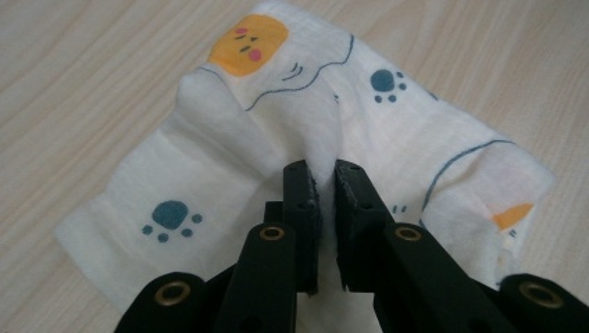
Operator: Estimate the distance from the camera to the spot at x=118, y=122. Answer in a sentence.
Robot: From the viewpoint of this photo, the spot at x=118, y=122 is 13.0 centimeters away.
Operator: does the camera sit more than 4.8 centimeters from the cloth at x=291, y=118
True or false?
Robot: true
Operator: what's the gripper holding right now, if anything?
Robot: it's pinching a fold of thin fabric between its fingers.
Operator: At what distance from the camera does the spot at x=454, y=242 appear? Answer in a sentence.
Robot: The camera is separated from the spot at x=454, y=242 by 8.2 centimeters.
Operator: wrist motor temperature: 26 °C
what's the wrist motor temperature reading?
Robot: the wrist motor is at 26 °C.
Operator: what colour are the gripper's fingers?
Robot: the gripper's fingers are black.
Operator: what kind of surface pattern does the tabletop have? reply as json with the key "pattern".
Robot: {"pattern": "wood grain"}
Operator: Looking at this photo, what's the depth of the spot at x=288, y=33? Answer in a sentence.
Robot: The camera sees the spot at x=288, y=33 at a depth of 12.1 centimeters.
